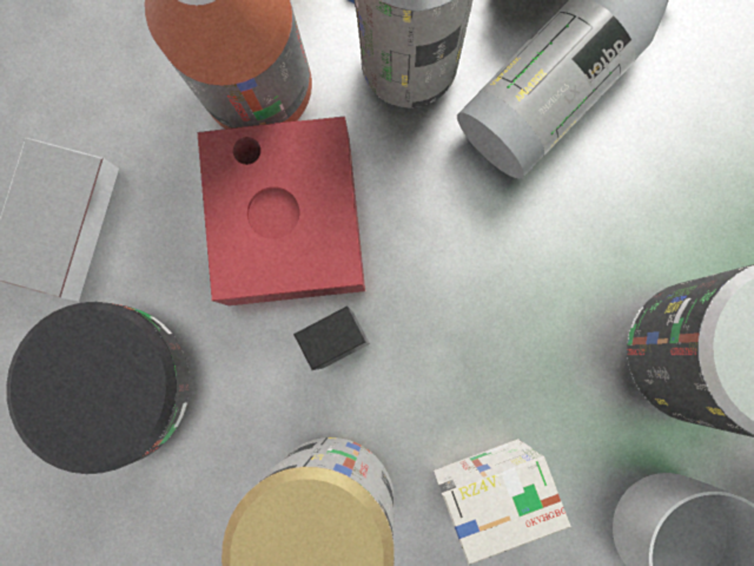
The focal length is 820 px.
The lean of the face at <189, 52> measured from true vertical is 30°.
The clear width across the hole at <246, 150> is 1.4 cm.
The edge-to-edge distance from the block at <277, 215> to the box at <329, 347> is 1.1 cm.
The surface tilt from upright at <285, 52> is 0°.
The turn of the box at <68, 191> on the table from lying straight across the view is 75°.
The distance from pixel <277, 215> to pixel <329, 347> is 7.6 cm.
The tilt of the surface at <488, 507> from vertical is 90°.
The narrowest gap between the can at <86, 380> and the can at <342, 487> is 5.6 cm.
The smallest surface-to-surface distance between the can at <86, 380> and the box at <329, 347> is 6.5 cm.
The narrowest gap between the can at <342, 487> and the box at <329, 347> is 3.6 cm.
